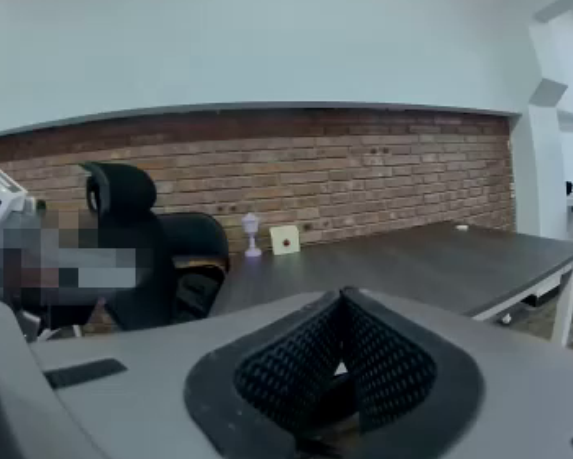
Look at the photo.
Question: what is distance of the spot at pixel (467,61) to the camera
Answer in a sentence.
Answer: Measured from the camera, the spot at pixel (467,61) is 100.7 centimeters away.

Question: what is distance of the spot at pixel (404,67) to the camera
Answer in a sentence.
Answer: Measured from the camera, the spot at pixel (404,67) is 100.6 centimeters away.

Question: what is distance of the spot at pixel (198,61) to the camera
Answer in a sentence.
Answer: Measured from the camera, the spot at pixel (198,61) is 97.4 centimeters away.

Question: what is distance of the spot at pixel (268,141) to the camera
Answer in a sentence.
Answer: Measured from the camera, the spot at pixel (268,141) is 117.6 centimeters away.

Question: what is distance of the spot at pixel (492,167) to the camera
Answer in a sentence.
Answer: Measured from the camera, the spot at pixel (492,167) is 125.6 centimeters away.

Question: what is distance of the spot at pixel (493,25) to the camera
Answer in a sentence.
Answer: Measured from the camera, the spot at pixel (493,25) is 96.0 centimeters away.

